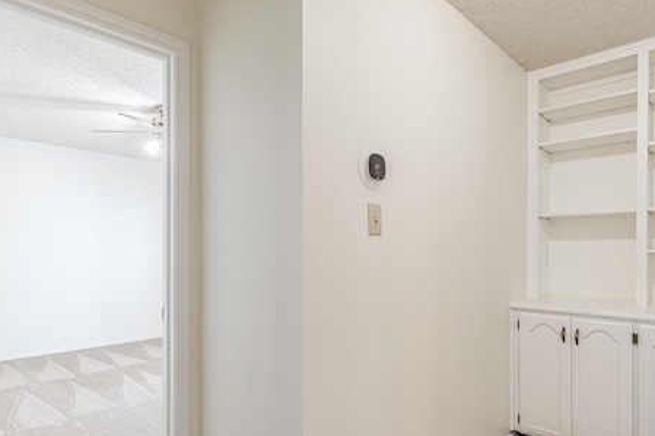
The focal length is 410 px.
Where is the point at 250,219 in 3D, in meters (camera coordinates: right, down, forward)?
(-0.31, 0.01, 1.67)

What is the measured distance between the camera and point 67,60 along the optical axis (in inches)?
119

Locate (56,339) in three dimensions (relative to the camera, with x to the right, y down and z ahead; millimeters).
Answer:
(-3481, 1577, 5272)

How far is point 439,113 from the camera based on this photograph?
214 cm

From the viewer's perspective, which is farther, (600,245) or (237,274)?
(600,245)

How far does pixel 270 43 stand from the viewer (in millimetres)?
1628

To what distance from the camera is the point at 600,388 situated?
2285mm

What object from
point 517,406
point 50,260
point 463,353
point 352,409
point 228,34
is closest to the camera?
point 352,409

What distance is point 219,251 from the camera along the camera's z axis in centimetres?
183

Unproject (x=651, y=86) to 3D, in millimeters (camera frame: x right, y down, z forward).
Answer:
(2133, -855, 2650)

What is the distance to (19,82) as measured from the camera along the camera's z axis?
340cm

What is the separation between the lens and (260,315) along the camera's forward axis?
159cm

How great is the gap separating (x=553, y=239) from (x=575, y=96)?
3.55 ft

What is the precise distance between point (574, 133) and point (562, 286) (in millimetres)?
1161

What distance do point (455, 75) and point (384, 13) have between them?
2.12ft

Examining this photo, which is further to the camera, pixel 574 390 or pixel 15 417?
pixel 15 417

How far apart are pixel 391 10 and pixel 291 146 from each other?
2.85 feet

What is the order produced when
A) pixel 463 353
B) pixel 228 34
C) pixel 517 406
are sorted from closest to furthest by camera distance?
pixel 228 34
pixel 463 353
pixel 517 406

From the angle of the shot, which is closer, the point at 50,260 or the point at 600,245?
the point at 600,245

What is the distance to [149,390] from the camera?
3.76m

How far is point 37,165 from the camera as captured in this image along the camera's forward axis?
5.35 metres

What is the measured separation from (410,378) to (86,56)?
2.95 meters

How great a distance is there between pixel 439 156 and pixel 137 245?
5.34 meters
